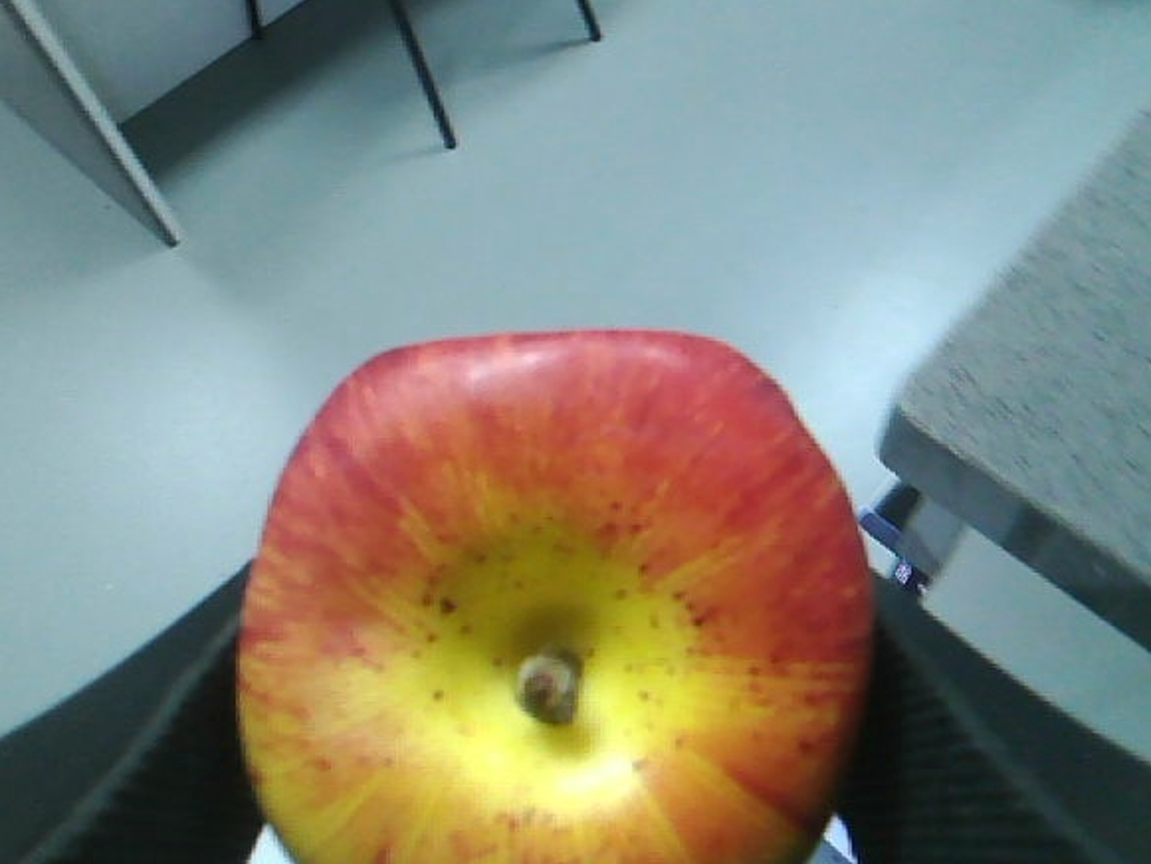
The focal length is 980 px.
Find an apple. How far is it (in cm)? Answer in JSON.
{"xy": [557, 637], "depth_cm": 9.8}
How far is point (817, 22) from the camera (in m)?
1.706
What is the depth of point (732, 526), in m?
0.097
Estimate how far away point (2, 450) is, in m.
1.400
